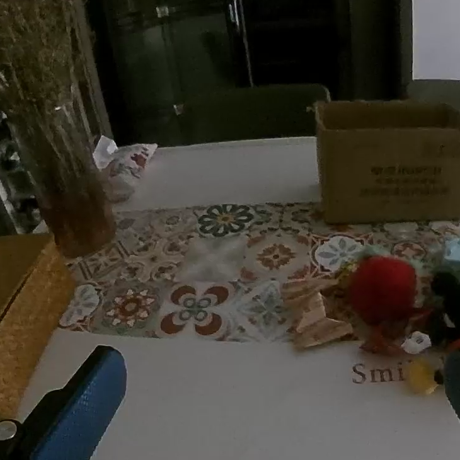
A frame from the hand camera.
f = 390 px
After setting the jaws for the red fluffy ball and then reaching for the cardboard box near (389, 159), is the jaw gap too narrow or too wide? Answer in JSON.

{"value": "too narrow"}

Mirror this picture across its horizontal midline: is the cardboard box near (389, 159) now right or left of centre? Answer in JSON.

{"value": "right"}

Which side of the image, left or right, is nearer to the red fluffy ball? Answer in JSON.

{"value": "right"}

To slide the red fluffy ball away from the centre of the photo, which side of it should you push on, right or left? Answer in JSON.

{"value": "left"}

